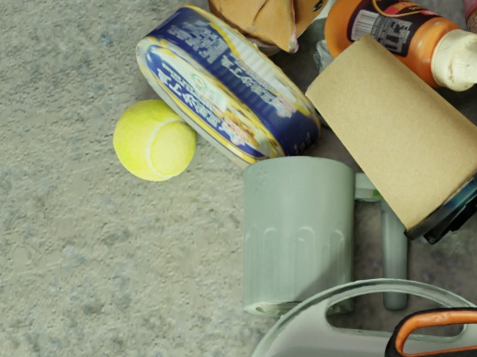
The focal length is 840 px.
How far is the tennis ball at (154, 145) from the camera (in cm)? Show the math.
Edge pixels: (112, 140), (196, 140)
Actual span ≈ 6.8 cm
Span in pixels = 196 - 112 = 84 px
Distance = focal length × actual span / span in pixels = 840 × 6.8 / 84 = 68.0 cm
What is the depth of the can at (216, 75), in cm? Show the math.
Edge pixels: (159, 24), (300, 153)
Actual span ≈ 14.6 cm
Span in pixels = √((300 - 159)² + (153 - 24)²) = 191 px
Distance = focal length × actual span / span in pixels = 840 × 14.6 / 191 = 64.2 cm
